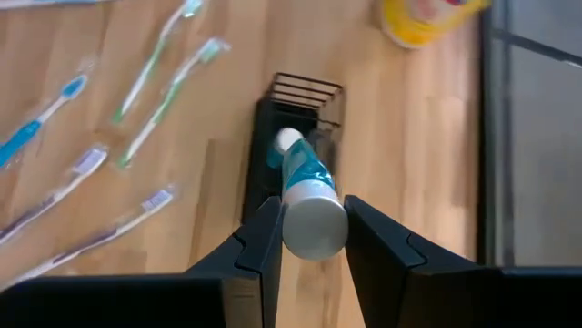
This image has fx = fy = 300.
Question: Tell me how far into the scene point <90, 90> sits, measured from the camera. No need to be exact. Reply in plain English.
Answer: 33 cm from the camera.

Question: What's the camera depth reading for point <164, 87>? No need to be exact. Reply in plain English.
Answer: 35 cm from the camera.

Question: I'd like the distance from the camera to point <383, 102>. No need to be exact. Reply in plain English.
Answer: Around 43 cm.

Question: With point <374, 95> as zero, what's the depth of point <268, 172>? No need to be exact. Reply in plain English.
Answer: That's about -8 cm.

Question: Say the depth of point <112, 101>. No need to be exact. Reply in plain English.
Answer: Around 33 cm.

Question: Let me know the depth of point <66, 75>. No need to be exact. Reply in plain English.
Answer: Approximately 32 cm.

